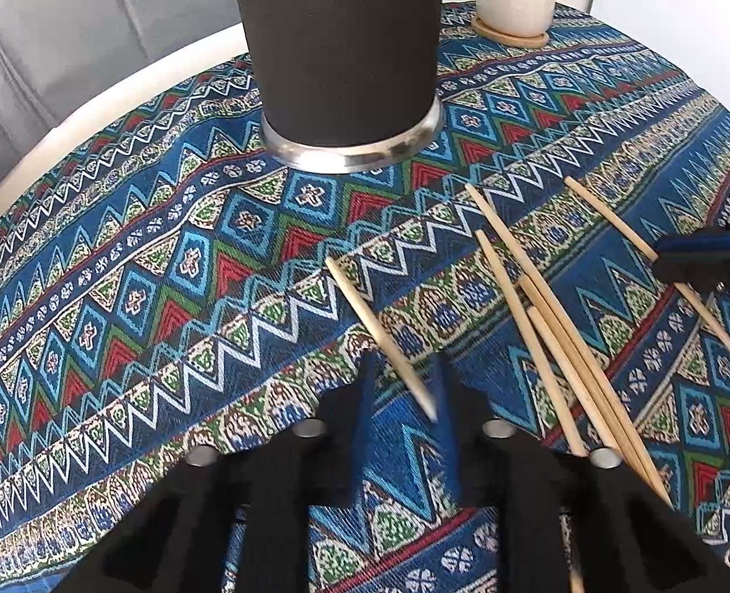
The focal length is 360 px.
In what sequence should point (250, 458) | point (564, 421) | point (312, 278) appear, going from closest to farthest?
1. point (250, 458)
2. point (564, 421)
3. point (312, 278)

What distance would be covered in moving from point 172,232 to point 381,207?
11.4 cm

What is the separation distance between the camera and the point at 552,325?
12.8cm

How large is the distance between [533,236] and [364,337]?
0.09 m

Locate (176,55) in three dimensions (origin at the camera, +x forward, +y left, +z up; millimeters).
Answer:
(301, 230, 272)

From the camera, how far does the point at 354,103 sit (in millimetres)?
150

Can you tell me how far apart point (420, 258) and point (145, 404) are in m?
0.14

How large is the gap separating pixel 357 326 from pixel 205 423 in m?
0.07

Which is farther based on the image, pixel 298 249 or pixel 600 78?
pixel 600 78

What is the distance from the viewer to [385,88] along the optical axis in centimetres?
14.7

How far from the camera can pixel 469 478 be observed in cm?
6.7

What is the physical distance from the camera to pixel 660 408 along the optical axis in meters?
0.11

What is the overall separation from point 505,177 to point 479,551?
0.17 meters

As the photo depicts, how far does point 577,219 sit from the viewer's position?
0.511ft

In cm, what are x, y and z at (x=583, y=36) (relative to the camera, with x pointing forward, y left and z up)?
(28.3, -25.9, 31.6)

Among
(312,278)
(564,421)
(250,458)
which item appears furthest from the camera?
(312,278)

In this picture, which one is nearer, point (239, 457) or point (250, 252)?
point (239, 457)

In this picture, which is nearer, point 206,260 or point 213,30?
point 206,260

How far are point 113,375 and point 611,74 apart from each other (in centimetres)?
45.2

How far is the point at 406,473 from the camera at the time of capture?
0.11 meters

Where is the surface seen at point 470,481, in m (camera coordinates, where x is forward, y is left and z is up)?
(0.066, -0.021, -0.040)

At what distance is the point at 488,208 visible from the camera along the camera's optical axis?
0.16 m

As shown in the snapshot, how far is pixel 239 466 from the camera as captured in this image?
75mm
